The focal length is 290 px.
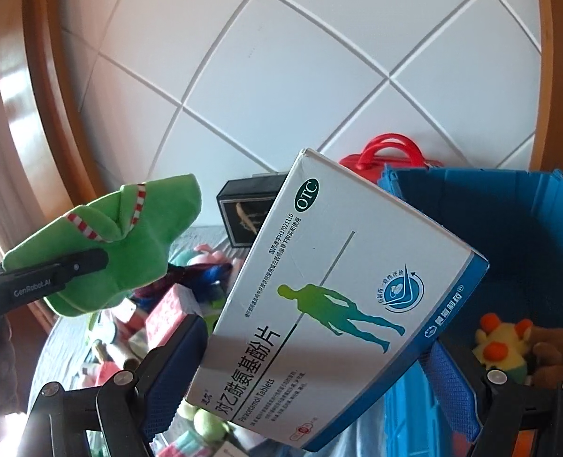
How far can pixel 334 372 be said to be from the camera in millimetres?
97

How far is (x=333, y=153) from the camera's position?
0.797 m

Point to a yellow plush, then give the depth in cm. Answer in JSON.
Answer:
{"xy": [502, 346], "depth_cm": 35.1}

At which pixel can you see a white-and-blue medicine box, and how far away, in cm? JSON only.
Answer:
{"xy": [330, 311], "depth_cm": 9.2}

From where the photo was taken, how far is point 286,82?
706 mm

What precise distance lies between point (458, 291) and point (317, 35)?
0.741 metres

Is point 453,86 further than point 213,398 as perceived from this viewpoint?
Yes

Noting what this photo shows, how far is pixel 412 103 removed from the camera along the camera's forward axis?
26.06 inches

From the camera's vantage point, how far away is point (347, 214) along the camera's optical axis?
0.279 feet

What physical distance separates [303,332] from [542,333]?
0.504 meters

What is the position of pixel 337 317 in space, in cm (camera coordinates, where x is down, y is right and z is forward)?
(3.0, 1.8, 9.2)

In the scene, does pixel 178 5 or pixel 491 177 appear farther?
pixel 178 5

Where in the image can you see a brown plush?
[553,353]

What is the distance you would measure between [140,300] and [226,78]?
0.621 meters

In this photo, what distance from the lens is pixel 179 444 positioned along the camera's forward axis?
0.355 metres

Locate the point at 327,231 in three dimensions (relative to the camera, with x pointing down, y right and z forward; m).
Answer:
(0.001, 0.014, 0.087)

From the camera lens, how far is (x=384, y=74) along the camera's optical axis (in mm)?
636

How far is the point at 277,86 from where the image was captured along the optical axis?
71.7 cm

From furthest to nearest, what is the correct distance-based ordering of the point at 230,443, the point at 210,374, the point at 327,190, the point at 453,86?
the point at 453,86
the point at 230,443
the point at 210,374
the point at 327,190

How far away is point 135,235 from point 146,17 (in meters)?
0.787
